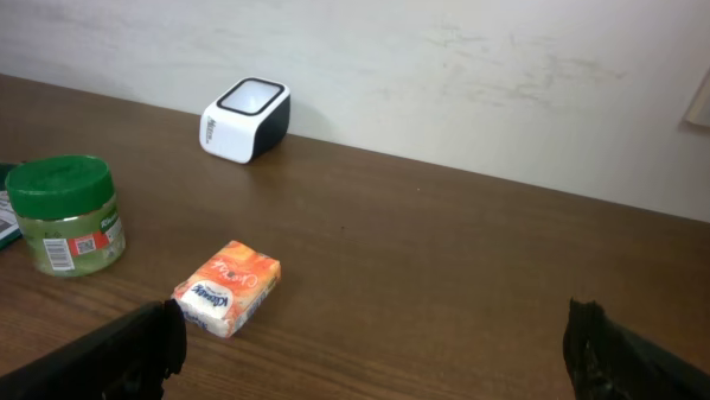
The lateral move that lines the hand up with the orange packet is 11.0 cm to the left.
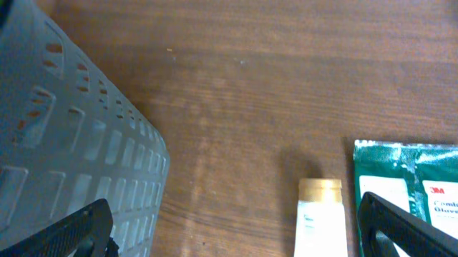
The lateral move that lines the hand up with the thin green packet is 21.7 cm to the right.
